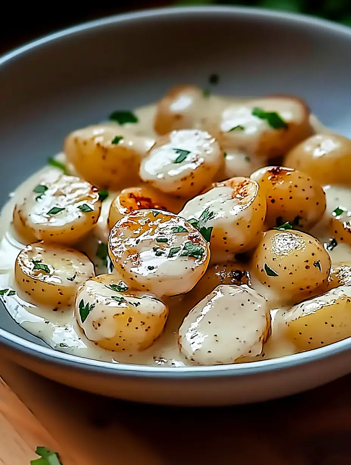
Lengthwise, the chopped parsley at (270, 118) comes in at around 16 mm.
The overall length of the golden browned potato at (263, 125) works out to 42 mm.
